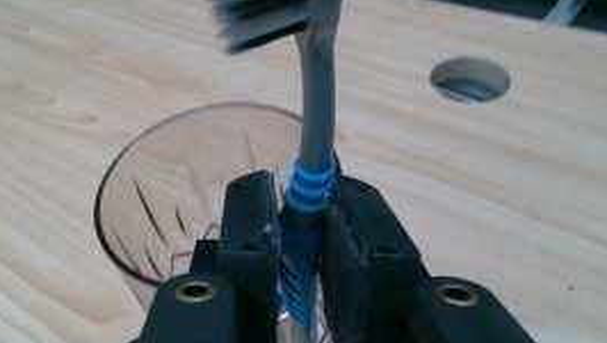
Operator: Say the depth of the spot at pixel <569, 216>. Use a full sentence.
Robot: As far as I can tell, the spot at pixel <569, 216> is 25.9cm from the camera.
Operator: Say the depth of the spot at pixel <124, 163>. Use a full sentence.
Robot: As far as I can tell, the spot at pixel <124, 163> is 16.4cm from the camera.
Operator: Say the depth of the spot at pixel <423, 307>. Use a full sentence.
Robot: As far as I can tell, the spot at pixel <423, 307> is 7.1cm from the camera.
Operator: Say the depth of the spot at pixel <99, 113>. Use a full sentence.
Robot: As far as I can tell, the spot at pixel <99, 113> is 34.8cm from the camera.
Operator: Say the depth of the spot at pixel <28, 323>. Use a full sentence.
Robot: As far as I can tell, the spot at pixel <28, 323> is 23.3cm from the camera.
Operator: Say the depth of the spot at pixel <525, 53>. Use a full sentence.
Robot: As far as I can tell, the spot at pixel <525, 53> is 35.5cm from the camera.
